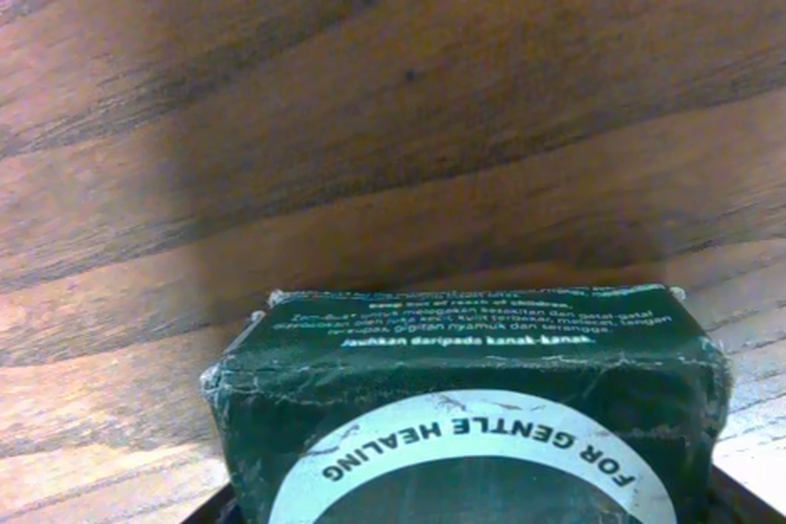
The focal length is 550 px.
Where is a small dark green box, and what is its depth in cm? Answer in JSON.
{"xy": [464, 439], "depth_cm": 6.3}
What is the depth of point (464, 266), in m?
0.08
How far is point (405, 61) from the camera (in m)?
0.07
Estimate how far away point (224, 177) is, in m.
0.08
